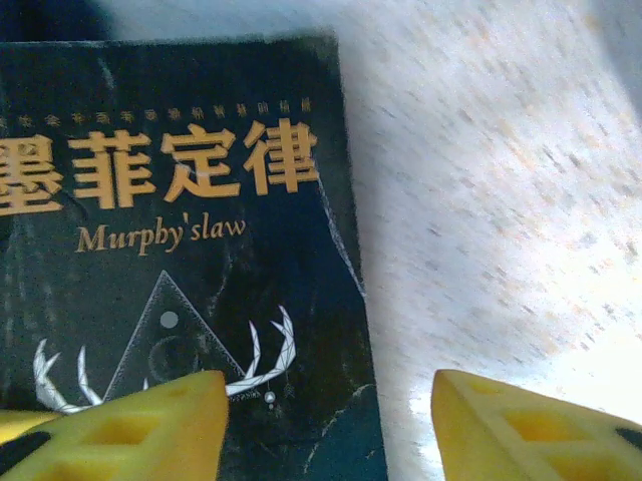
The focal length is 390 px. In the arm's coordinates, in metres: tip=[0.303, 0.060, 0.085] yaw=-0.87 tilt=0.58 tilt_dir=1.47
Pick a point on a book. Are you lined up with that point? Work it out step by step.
Book: pixel (179, 239)
Spot straight below the gripper: (404, 318)
Offset right in the picture ≈ -0.065 m
Offset up in the picture ≈ 0.035 m
Picture right, in the arm's axes = (cos(yaw), sin(yaw)) = (cos(-0.87), sin(-0.87)) = (0.645, -0.764)
Picture up, in the arm's axes = (-sin(yaw), cos(yaw)) = (0.764, 0.645)
Move = offset right × picture right + offset up × picture up = -0.065 × (0.645, -0.764) + 0.035 × (0.764, 0.645) = (-0.015, 0.072) m
Target = tip + move = (0.303, 0.060) + (-0.015, 0.072) = (0.288, 0.132) m
Distance to move = √((-0.015)² + 0.072²) = 0.074 m
Lined up (within 0.02 m)? 0.074 ≥ 0.02, so no
